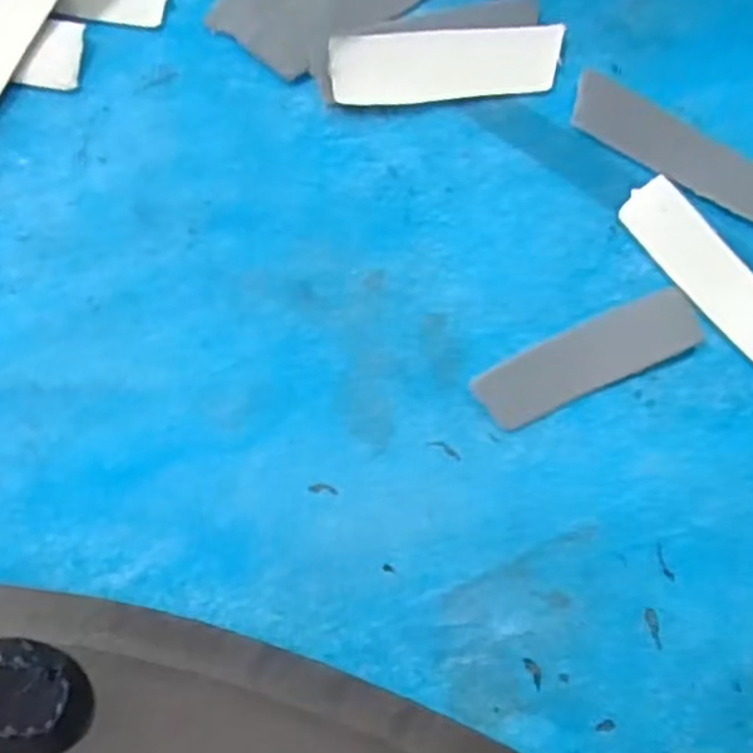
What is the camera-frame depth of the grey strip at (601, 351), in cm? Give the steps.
Edge pixels: (483, 406), (695, 309)
Actual span parallel to the image plane ~ 4.6 cm
Span in pixels = sqrt((695 - 483)**2 + (406 - 309)**2) = 233 px
Focal length ~ 800 px
Depth = focal length * actual span / span in pixels = 800 * 4.6 / 233 = 15.8 cm
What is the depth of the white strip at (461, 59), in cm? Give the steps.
Edge pixels: (328, 73), (559, 56)
Actual span parallel to the image plane ~ 4.6 cm
Span in pixels = sqrt((559 - 328)**2 + (73 - 56)**2) = 232 px
Depth = focal length * actual span / span in pixels = 800 * 4.6 / 232 = 15.9 cm
